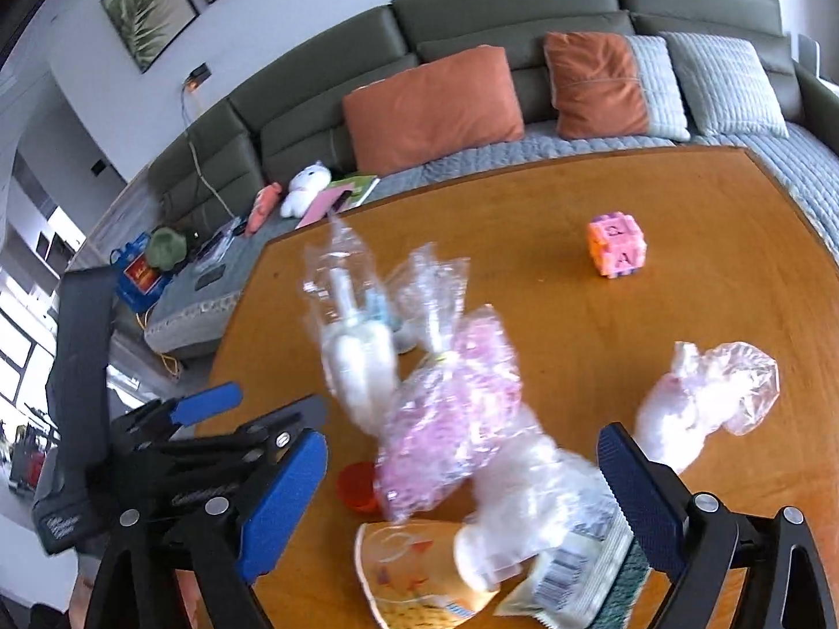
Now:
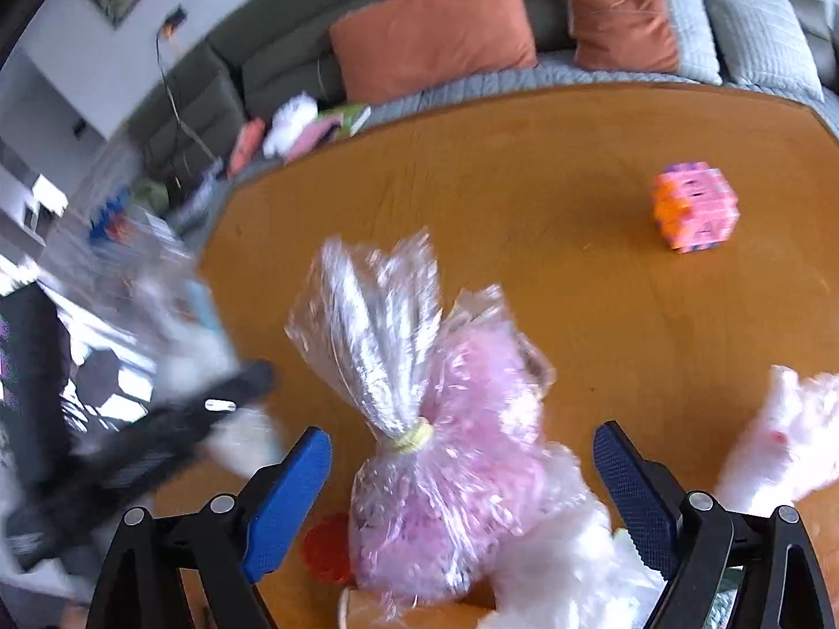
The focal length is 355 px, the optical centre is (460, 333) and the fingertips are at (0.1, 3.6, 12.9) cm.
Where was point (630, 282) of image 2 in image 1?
[571, 301]
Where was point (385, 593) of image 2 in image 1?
[399, 495]
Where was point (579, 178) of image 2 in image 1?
[542, 234]
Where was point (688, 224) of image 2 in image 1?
[608, 255]
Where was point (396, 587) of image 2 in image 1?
[402, 487]
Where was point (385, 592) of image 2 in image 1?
[399, 494]
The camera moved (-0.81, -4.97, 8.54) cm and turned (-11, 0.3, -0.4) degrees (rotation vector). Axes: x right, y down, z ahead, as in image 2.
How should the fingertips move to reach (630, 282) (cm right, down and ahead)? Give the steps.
In image 1: (571, 301)
Lens distortion: too large to triangulate
Depth ≈ 18.6 cm
Right of the camera ≈ 9.7 cm
Down from the camera ≈ -2.9 cm
From the fingertips = (right, down, depth) - fingertips = (9.7, -2.9, 18.6) - (0.1, 3.6, 12.9) = (9.6, -6.5, 5.7) cm
Is that point where the fingertips would close? no
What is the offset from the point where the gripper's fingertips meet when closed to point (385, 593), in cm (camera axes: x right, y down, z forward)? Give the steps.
In image 1: (399, 495)
Lens distortion: too large to triangulate
Depth ≈ 11.3 cm
Right of the camera ≈ -3.1 cm
Down from the camera ≈ 10.5 cm
From the fingertips = (right, down, depth) - fingertips = (-3.1, 10.5, 11.3) - (0.1, 3.6, 12.9) = (-3.2, 6.9, -1.6) cm
Is that point where the fingertips would close? no
